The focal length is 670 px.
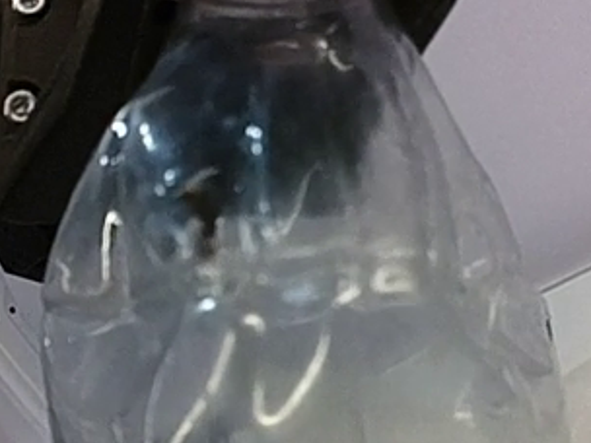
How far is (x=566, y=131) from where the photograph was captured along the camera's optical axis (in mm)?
746

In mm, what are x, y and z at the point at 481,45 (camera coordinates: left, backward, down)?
(-199, -687, -194)

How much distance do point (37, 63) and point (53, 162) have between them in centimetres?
3.2

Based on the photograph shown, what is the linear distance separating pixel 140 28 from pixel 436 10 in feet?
0.123

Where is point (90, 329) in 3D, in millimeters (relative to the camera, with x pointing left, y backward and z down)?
(20, -63, 10)

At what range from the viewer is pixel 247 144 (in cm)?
6.3

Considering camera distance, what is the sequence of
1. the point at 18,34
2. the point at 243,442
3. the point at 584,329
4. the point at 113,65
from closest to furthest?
the point at 243,442
the point at 113,65
the point at 18,34
the point at 584,329

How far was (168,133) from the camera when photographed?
0.213ft

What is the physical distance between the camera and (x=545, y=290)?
78.3 cm

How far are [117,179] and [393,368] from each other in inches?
1.28

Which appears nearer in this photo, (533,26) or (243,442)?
(243,442)

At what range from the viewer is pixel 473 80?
70.0 centimetres

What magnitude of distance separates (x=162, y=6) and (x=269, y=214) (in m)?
0.033

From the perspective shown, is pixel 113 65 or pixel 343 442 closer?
pixel 343 442

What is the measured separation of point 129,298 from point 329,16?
3.6cm

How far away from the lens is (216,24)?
0.070m

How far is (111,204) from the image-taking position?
2.54 inches

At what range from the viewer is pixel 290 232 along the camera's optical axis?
0.060 m

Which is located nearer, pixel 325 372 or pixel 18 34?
pixel 325 372

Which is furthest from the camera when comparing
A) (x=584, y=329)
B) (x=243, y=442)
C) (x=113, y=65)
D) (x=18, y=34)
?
(x=584, y=329)

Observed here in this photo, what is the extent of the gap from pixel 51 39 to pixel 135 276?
78 millimetres

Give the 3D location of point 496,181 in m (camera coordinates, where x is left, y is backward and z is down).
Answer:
(-0.234, -0.749, -0.048)

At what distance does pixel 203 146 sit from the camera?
0.208 feet
